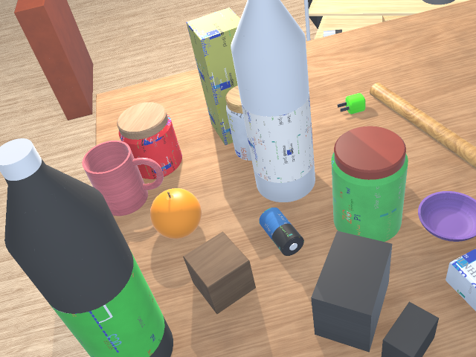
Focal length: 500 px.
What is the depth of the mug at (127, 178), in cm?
74.3
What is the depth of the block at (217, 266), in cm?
62.3
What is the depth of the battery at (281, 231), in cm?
65.7
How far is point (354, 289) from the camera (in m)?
0.51
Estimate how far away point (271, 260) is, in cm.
64.3
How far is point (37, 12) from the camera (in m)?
1.76
